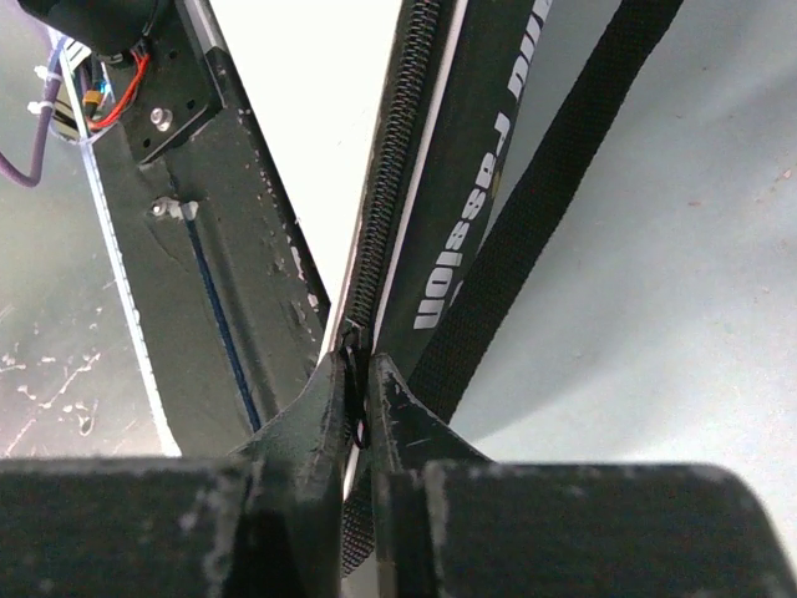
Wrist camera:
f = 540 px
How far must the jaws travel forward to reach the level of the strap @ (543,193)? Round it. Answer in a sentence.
The approach depth from the fingertips to the strap @ (543,193) is about 10 cm.
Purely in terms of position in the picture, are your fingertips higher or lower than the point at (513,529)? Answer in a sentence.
The fingertips are higher in the picture.
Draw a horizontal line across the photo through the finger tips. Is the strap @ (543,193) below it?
No.
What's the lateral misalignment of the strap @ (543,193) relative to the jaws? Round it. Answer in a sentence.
With respect to the gripper tips, the lateral displacement of the strap @ (543,193) is 8 cm right.
